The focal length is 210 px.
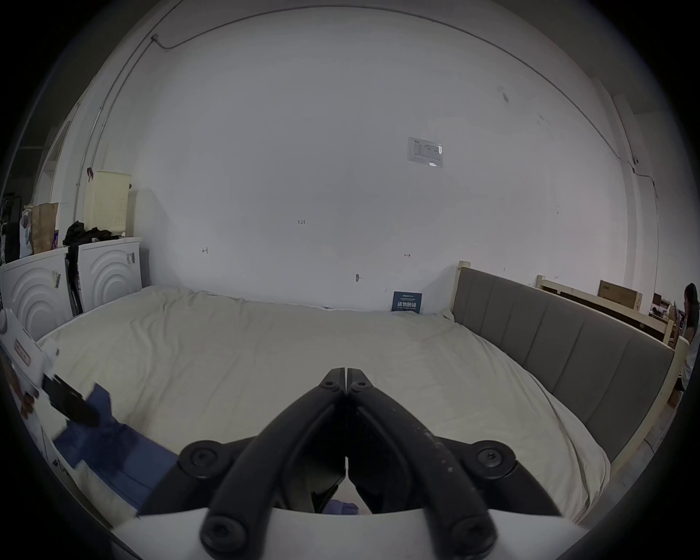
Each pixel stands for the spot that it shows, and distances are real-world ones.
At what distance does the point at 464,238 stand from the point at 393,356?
894 millimetres

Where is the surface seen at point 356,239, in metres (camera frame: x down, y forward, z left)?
(-0.228, 1.126, -0.034)

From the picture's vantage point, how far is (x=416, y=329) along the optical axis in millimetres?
903

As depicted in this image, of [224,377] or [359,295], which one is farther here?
[359,295]

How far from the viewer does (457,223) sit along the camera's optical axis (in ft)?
3.67

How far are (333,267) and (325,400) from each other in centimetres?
108.4

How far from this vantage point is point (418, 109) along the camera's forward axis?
0.96m

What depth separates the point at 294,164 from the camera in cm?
103.0

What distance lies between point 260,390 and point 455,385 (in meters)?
0.54

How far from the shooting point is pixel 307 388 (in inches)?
19.03

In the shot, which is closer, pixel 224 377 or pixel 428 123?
pixel 224 377

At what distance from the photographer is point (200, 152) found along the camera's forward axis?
97.2 centimetres

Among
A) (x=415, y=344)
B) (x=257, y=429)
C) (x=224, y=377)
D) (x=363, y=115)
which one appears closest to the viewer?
(x=257, y=429)

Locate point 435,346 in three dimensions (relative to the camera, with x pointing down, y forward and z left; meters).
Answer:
(0.256, 0.741, -0.332)

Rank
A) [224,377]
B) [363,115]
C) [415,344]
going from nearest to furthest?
[224,377]
[415,344]
[363,115]

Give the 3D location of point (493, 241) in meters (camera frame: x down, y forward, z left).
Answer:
(-0.256, 1.142, -0.943)

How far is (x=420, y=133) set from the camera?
3.286 feet

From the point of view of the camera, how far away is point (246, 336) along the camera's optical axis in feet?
2.27

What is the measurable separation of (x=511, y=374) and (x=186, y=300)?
4.814 ft

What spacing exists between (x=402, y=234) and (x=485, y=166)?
77.9cm

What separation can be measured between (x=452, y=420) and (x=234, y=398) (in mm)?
523

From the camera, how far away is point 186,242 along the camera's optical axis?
1.09 meters

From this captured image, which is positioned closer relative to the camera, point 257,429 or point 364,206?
point 257,429
